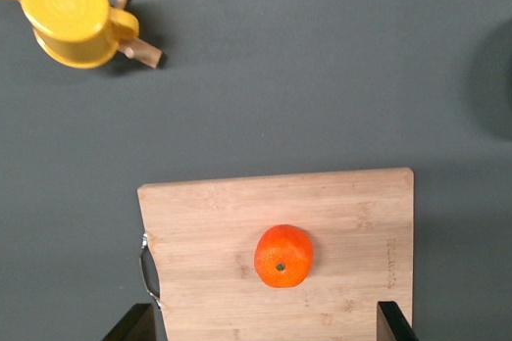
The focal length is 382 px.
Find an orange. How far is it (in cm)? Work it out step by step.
Pixel: (283, 256)
Opposite edges: (283, 224), (283, 287)
Size in the image = 287 - 224 = 63 px
Real size ≈ 7.2 cm
Depth = focal length × real size / size in the image = 382 × 7.2 / 63 = 43.7 cm
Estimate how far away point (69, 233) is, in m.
0.50
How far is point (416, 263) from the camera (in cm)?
48.5
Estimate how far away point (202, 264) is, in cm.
48.8
